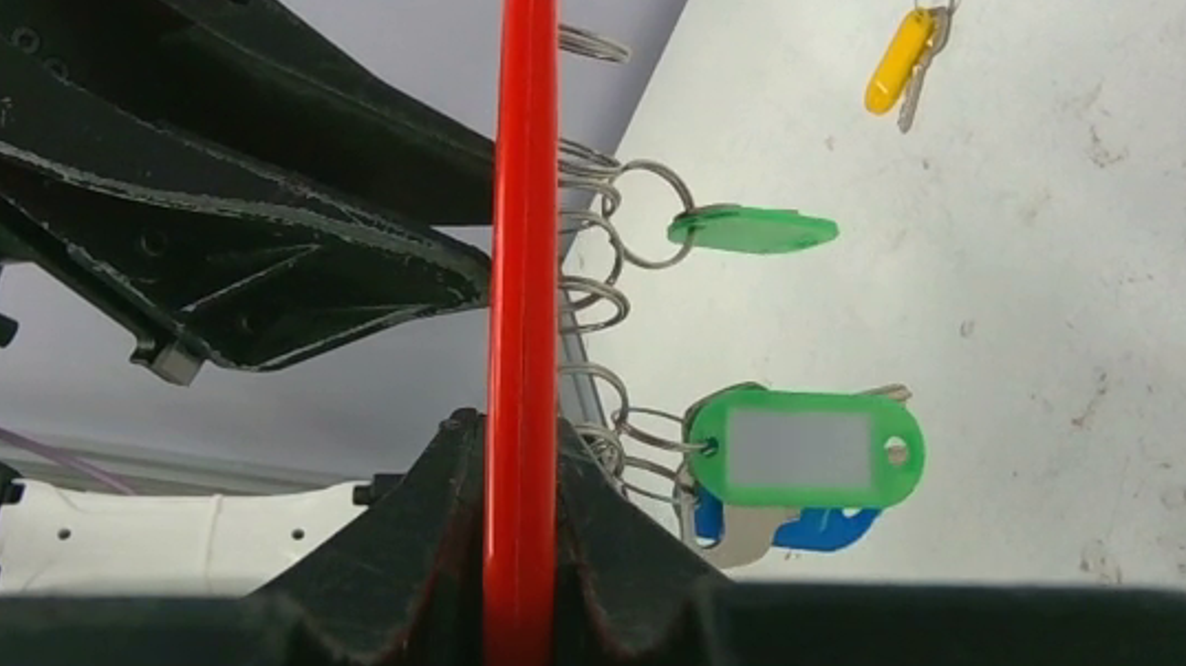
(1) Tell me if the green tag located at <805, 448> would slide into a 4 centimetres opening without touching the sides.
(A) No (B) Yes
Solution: B
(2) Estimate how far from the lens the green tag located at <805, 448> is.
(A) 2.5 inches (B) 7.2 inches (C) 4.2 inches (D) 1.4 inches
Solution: B
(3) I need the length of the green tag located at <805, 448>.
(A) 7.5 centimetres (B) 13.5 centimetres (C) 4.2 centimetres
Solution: C
